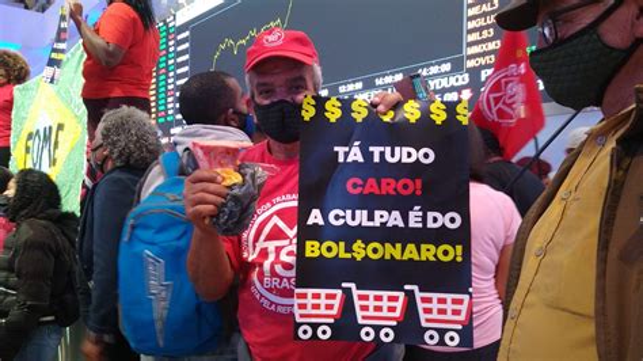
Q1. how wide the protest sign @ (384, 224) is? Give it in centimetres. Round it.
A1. 38 centimetres

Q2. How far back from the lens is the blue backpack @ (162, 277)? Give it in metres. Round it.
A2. 2.70 metres

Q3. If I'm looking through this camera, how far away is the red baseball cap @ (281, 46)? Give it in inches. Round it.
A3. 97 inches

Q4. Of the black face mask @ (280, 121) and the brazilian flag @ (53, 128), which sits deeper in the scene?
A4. the brazilian flag

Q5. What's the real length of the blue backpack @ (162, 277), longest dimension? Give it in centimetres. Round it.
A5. 53 centimetres

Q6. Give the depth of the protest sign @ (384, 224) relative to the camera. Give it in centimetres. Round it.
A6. 225 centimetres

